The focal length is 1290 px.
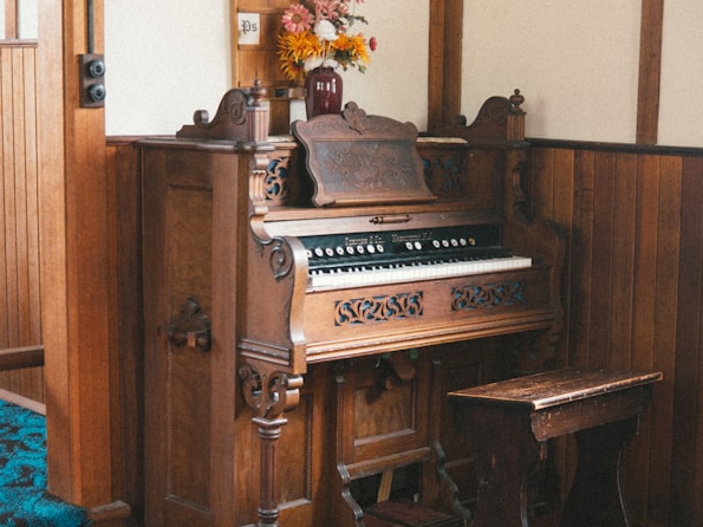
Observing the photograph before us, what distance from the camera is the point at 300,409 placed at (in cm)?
434

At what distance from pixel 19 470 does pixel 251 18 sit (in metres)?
1.85

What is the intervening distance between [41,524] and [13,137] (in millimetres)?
1784

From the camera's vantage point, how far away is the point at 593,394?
402 cm

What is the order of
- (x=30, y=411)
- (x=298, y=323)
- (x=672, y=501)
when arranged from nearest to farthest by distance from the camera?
1. (x=298, y=323)
2. (x=672, y=501)
3. (x=30, y=411)

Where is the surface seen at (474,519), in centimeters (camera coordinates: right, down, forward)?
(38, 79, 396)

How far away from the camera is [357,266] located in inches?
165

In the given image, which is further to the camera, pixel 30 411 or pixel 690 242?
pixel 30 411

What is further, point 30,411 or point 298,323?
point 30,411

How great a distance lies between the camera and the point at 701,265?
14.7ft

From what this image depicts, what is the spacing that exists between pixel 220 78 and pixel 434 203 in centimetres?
89

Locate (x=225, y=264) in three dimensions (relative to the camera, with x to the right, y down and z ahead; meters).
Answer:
(-0.40, 0.00, 4.10)

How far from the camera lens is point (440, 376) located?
4.71 meters

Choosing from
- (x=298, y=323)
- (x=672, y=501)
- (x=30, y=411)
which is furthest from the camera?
(x=30, y=411)

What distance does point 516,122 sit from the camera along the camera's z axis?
15.8 feet

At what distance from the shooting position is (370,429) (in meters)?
4.54

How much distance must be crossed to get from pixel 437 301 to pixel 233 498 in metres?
0.92

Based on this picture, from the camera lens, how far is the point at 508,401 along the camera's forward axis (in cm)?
382

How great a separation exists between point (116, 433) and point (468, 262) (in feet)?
4.45

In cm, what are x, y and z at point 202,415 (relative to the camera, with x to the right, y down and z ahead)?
(-49, 50, 426)

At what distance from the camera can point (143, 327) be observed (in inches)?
177

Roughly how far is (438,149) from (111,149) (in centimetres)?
121
